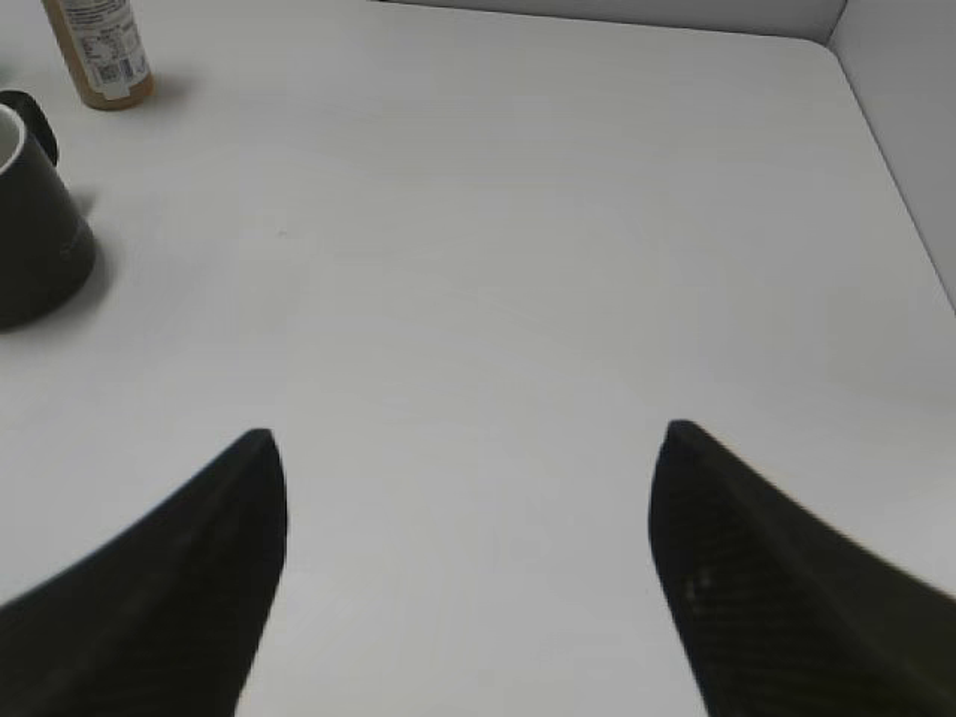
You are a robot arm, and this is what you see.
Query: How far do the fingertips need to slide left or right to match up with the black mug (m)? Positive means right.
Result: -0.213
Query: The black mug — how far ahead of the fingertips along the approach axis (m)?
Result: 0.267
